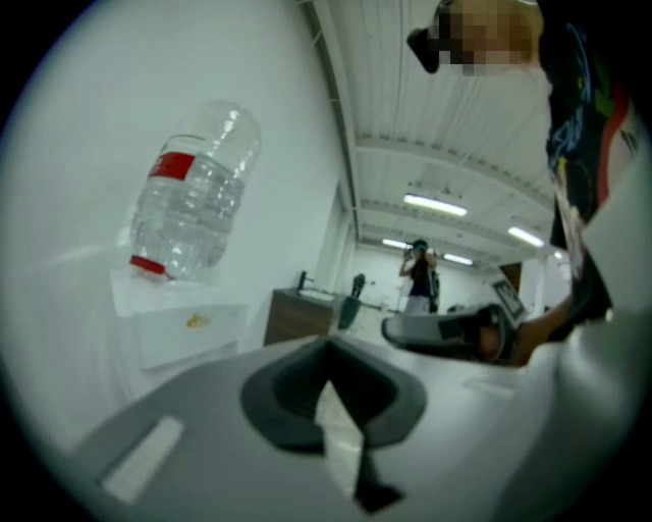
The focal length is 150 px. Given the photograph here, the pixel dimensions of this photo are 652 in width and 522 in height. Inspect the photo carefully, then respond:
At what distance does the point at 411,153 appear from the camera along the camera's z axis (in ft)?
5.159

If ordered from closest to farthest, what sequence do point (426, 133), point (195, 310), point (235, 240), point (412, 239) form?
1. point (195, 310)
2. point (235, 240)
3. point (426, 133)
4. point (412, 239)

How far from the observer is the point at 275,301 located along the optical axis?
108.5 centimetres

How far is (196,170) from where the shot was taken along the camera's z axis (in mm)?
224

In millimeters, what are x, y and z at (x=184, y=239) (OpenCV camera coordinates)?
(-281, -44, 239)

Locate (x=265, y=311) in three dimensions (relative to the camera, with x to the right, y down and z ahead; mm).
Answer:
(-447, 367, 1046)

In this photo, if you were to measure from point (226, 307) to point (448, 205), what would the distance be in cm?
312.9

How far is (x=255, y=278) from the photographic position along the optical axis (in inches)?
35.09

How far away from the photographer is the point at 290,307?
1.053 meters

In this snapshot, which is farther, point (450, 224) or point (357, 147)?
point (450, 224)

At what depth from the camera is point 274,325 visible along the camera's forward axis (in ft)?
3.498

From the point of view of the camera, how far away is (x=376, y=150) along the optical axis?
171.5 centimetres

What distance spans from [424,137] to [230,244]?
2.386 metres

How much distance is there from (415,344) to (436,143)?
2477 millimetres

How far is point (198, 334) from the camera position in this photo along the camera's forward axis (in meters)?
0.235

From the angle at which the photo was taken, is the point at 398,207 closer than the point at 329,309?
No

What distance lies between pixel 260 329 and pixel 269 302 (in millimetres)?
213

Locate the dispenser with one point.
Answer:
(174, 317)
